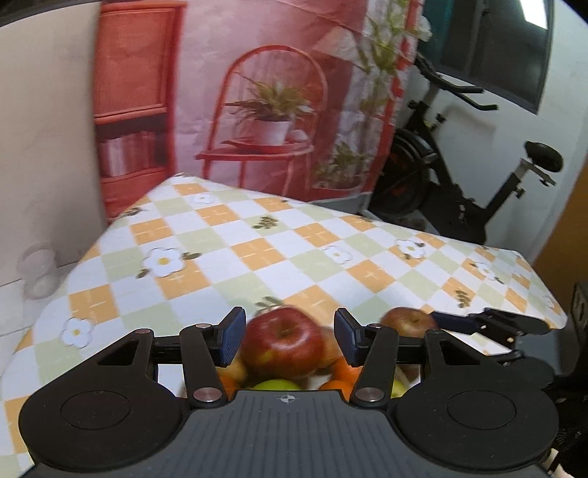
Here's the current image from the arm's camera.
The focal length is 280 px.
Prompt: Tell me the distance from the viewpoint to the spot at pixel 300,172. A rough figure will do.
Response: The depth is 102 centimetres.

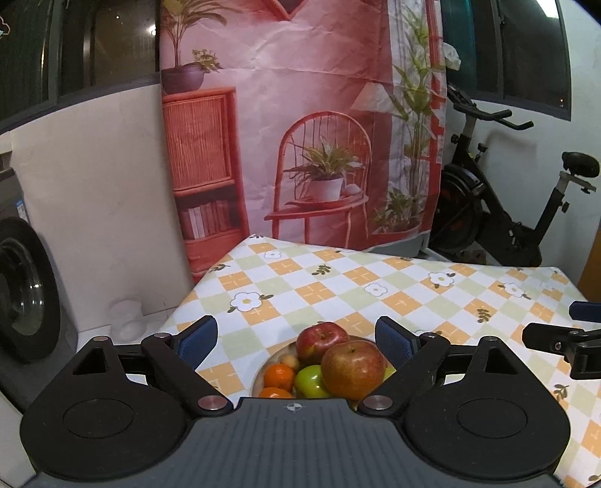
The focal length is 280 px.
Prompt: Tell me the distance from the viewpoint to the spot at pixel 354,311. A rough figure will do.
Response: The depth is 45 centimetres.

